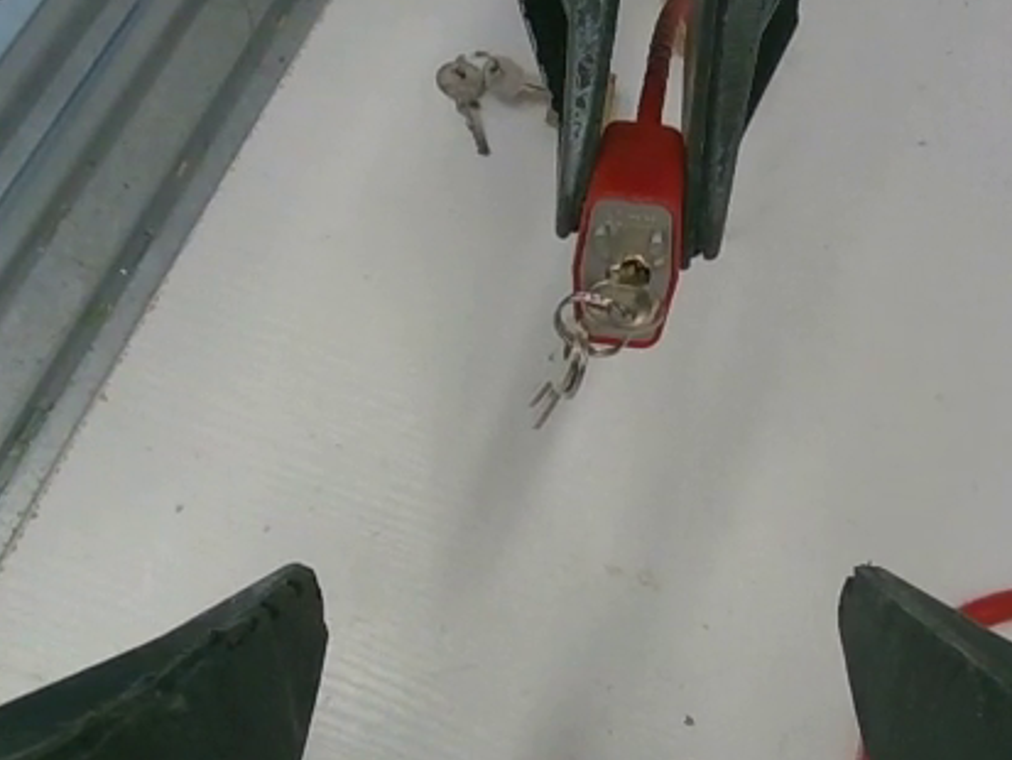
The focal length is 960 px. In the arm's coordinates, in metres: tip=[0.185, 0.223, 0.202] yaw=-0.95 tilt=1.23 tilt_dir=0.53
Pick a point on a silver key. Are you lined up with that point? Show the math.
Silver key: pixel (461, 79)
Spot straight below the gripper: (443, 704)
Error right in the image ≈ -0.009 m
Error up in the image ≈ 0.254 m
Image right, in the arm's axes = (cos(yaw), sin(yaw)) = (cos(-0.95), sin(-0.95)) = (0.582, -0.813)
Image up, in the arm's axes = (-sin(yaw), cos(yaw)) = (0.813, 0.582)
Move = error right × image right + error up × image up = -0.009 × (0.582, -0.813) + 0.254 × (0.813, 0.582) = (0.201, 0.155) m
Target = tip + move = (0.185, 0.223) + (0.201, 0.155) = (0.386, 0.378) m
Distance to move = √(0.201² + 0.155²) = 0.254 m
Lined up (within 0.02 m)? 0.254 ≥ 0.02, so no
